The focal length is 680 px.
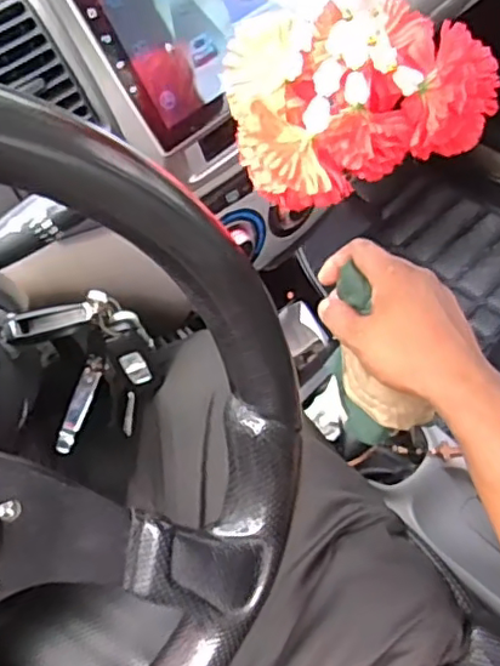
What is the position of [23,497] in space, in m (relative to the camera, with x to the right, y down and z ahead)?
(-0.094, 0.069, 0.288)

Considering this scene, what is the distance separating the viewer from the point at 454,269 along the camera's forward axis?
1.11 m

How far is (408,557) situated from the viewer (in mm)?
462

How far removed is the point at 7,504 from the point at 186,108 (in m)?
0.30

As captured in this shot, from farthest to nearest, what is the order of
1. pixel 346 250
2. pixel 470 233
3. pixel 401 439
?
pixel 470 233
pixel 401 439
pixel 346 250

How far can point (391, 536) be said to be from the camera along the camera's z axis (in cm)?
47.8

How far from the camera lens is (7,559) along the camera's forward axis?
29.0cm

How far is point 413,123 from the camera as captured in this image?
0.41 metres

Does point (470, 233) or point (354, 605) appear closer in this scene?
point (354, 605)

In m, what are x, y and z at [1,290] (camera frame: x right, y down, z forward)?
(-0.174, -0.028, 0.502)

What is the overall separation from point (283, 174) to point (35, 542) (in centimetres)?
21.9

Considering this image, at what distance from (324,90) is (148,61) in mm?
142

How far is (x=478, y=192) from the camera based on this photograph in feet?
3.90

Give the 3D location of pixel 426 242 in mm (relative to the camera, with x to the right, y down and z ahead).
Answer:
(303, -154, 1156)

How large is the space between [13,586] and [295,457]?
0.14m

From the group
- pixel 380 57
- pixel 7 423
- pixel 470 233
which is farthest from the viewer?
pixel 470 233

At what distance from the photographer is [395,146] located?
0.39 metres

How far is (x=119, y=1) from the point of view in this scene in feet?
1.45

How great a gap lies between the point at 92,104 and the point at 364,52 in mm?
183

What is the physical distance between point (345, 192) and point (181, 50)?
0.17m

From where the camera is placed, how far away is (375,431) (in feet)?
1.65

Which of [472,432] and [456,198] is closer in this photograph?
[472,432]

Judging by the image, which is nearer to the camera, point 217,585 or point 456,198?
point 217,585
